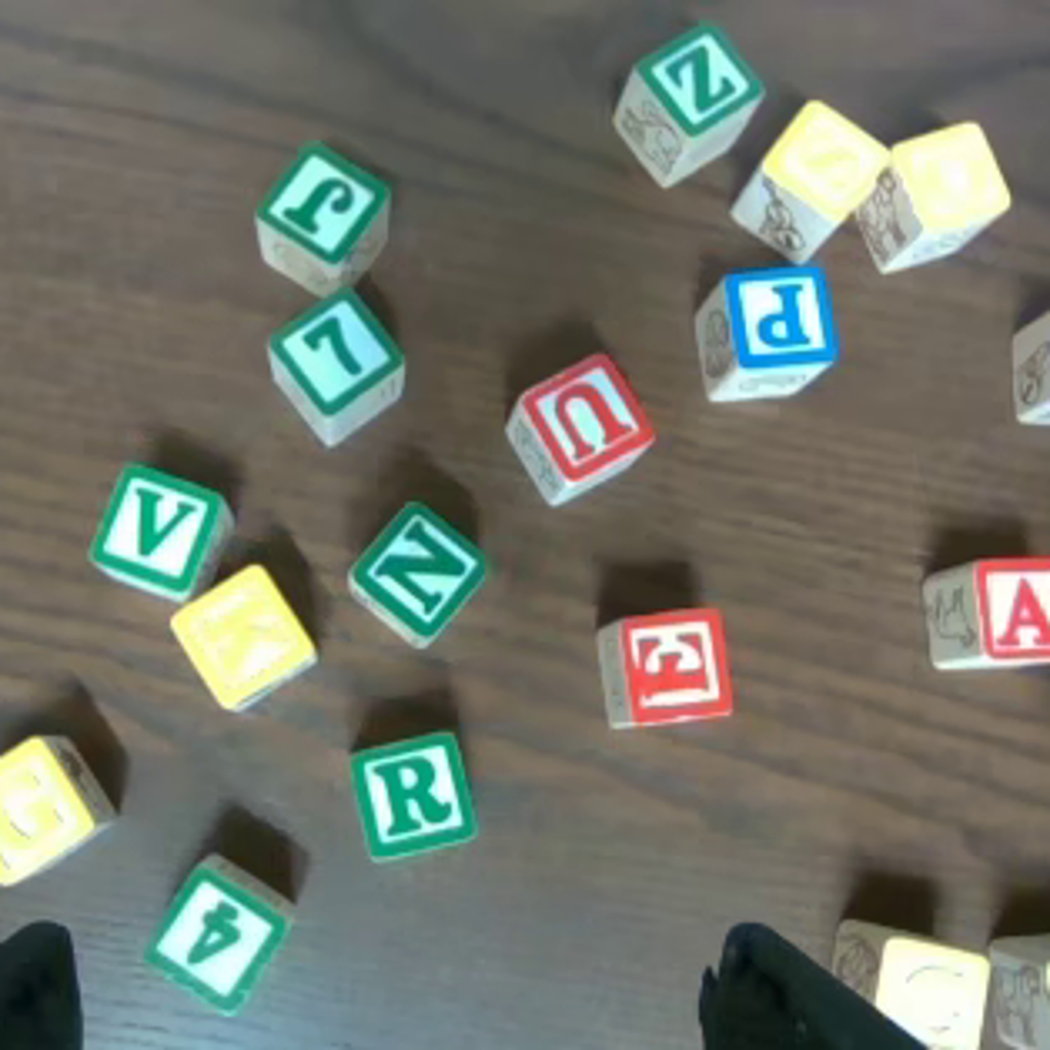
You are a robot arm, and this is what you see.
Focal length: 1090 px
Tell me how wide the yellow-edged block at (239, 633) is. 29 mm.
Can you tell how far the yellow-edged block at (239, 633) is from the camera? 300 mm.
